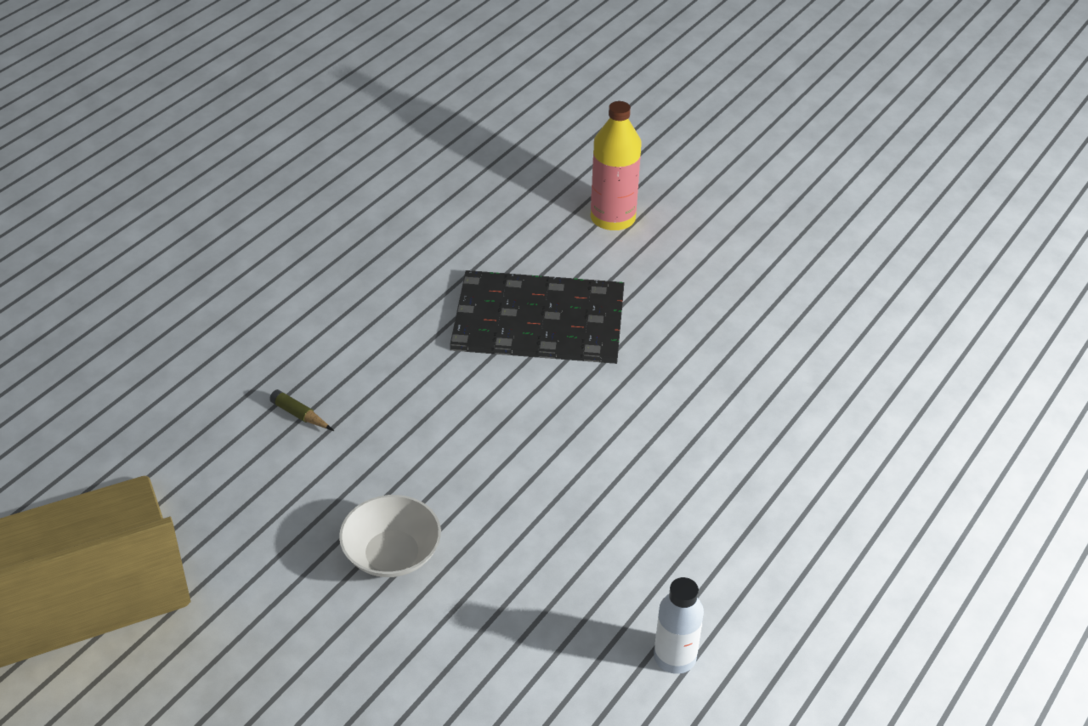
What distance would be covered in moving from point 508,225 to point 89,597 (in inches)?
34.06

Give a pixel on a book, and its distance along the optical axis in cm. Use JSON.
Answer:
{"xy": [539, 316], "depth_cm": 198.9}

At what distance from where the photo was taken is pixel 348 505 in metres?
1.759

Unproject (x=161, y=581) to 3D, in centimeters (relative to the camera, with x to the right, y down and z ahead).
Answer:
(-41.3, 23.7, 158.0)

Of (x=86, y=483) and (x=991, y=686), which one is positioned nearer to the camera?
(x=991, y=686)

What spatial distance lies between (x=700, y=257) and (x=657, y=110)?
1.215ft

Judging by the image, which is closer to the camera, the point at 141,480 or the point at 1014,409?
the point at 141,480

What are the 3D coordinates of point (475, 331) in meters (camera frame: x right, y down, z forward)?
(-0.092, -0.043, 1.966)

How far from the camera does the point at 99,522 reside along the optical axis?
1.719 metres

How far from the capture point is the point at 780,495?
1.780 m

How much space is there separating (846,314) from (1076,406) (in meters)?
0.324

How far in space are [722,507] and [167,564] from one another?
0.653 metres

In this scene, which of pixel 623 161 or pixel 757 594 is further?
pixel 623 161

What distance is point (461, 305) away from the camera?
2002mm

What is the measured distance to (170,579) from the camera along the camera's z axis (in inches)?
62.31

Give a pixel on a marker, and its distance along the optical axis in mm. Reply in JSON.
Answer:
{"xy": [297, 409], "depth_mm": 1848}

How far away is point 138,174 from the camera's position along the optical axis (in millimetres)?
2221

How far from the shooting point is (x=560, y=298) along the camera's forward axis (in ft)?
6.613

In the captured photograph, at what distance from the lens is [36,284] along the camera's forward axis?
203.7 cm
